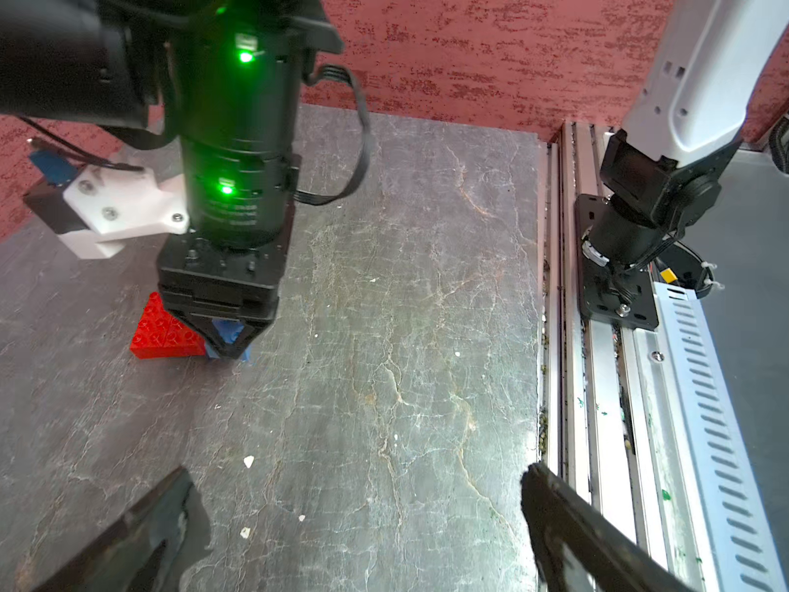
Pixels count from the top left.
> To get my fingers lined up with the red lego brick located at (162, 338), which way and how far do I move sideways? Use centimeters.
left: 18.7
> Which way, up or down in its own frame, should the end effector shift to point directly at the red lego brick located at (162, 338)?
down
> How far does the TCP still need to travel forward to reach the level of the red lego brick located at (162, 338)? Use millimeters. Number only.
205
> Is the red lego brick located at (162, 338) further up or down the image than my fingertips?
up
